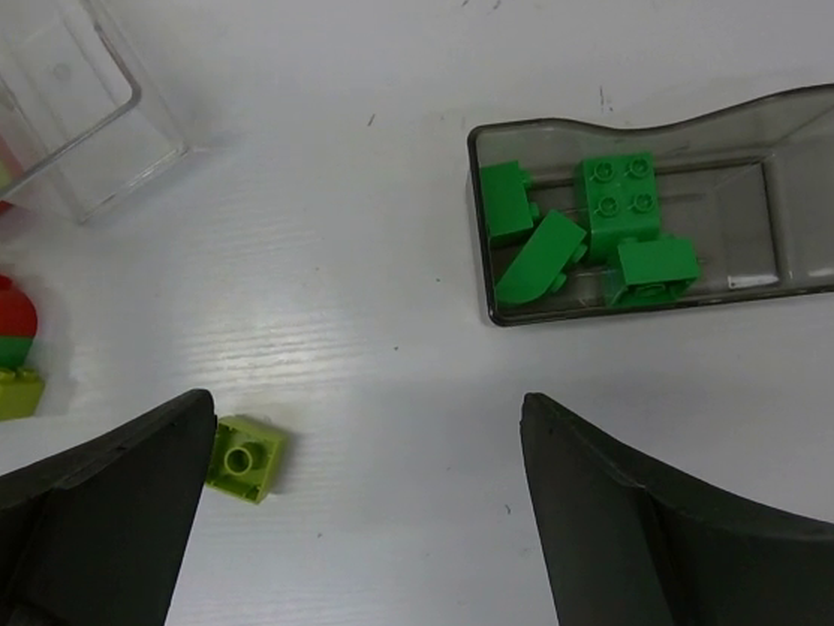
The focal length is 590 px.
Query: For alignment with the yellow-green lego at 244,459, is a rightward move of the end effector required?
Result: No
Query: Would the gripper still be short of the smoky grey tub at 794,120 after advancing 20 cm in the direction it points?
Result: No
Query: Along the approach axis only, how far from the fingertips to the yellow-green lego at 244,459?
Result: 5.4 cm
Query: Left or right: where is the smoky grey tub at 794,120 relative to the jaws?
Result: Right
